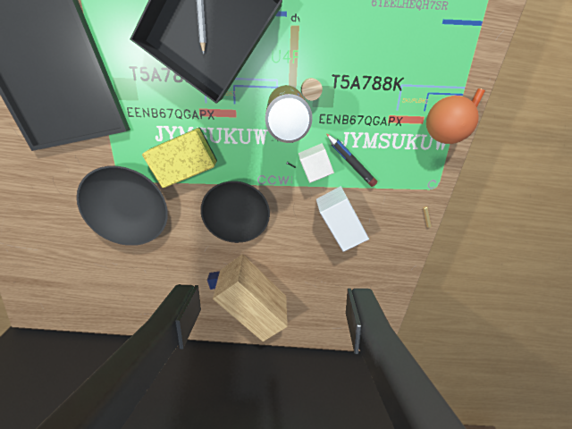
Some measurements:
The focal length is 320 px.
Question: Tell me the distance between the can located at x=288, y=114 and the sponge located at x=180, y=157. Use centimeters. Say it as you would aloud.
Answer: Twenty centimetres

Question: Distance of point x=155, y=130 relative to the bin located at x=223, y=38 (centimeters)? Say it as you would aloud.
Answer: Seventeen centimetres

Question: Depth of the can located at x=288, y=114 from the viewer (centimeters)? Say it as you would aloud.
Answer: Thirty-five centimetres

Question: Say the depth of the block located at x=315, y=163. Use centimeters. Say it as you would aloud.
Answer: Forty-seven centimetres

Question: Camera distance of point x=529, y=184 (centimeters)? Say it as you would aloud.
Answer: One hundred twenty-eight centimetres

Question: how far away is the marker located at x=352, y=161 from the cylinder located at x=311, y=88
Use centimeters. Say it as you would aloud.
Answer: Thirteen centimetres

